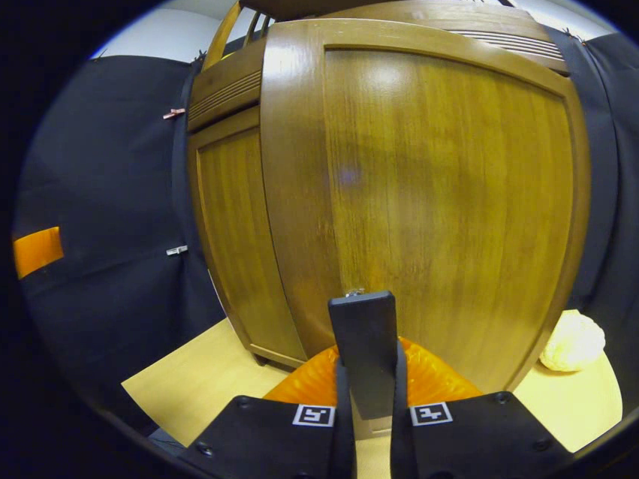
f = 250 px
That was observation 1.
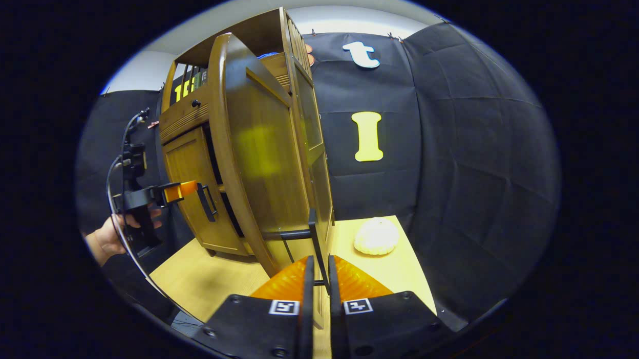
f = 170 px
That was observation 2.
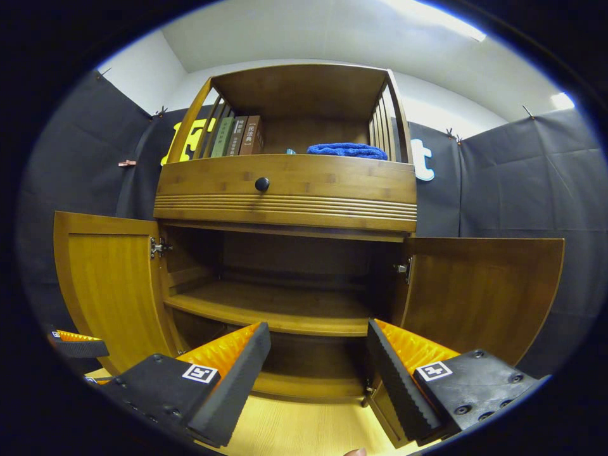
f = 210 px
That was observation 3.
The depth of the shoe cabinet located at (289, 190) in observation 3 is 356mm.
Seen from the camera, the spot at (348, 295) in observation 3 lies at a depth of 612mm.
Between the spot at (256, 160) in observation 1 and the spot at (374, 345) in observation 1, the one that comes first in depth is the spot at (374, 345) in observation 1.
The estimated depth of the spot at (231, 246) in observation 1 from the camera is 361mm.
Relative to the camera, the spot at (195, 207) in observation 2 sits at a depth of 451mm.
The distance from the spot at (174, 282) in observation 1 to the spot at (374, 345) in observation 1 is 1028mm.
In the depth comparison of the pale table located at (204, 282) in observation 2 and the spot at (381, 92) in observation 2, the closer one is the pale table located at (204, 282) in observation 2.
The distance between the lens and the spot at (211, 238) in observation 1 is 379mm.
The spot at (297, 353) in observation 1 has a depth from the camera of 396mm.
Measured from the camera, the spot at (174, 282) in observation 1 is 881mm away.
